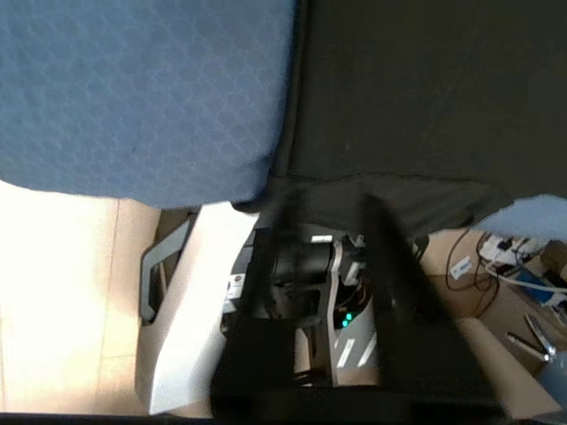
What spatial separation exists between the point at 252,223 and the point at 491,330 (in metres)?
1.13

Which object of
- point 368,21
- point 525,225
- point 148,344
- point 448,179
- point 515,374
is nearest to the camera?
point 368,21

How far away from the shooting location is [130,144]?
0.16 m

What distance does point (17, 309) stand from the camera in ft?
2.62

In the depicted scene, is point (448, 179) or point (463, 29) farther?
point (448, 179)

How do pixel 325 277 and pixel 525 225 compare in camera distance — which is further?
pixel 325 277

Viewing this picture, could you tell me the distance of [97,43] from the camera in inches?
5.07

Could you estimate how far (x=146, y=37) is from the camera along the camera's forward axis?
5.08 inches

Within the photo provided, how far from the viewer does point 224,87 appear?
14.5cm

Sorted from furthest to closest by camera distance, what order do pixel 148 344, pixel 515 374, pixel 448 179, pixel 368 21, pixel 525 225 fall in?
pixel 515 374 > pixel 148 344 > pixel 525 225 > pixel 448 179 > pixel 368 21

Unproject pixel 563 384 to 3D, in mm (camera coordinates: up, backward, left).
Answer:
(-513, -1090, -832)

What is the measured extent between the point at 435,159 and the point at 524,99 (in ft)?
0.16

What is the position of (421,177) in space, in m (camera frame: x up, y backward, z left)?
(0.017, -0.192, -0.070)

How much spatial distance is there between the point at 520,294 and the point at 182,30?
1549mm

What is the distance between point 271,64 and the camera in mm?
142

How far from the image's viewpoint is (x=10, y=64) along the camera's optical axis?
0.437 feet

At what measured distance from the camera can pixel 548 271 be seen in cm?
133.3

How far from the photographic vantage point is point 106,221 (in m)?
0.75

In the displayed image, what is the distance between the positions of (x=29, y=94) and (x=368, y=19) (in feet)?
0.40

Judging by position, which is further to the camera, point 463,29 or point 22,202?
point 22,202

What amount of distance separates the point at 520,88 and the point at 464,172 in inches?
1.85

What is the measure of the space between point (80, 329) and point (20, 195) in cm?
36.0

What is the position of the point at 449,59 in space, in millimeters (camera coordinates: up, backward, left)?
(62, -152, -67)
